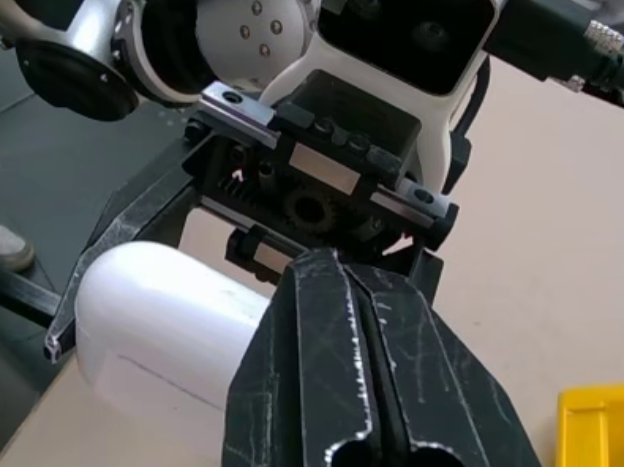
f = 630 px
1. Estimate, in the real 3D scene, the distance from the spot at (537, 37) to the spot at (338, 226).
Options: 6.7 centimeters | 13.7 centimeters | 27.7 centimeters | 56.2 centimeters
6.7 centimeters
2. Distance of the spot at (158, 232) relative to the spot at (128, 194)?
1.3 centimeters
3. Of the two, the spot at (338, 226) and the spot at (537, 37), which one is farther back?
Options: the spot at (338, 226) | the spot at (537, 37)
the spot at (338, 226)
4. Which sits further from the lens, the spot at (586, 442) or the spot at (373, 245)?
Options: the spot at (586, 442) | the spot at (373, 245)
the spot at (586, 442)
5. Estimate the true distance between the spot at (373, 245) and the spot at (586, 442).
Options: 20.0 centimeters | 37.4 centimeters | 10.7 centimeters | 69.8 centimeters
20.0 centimeters
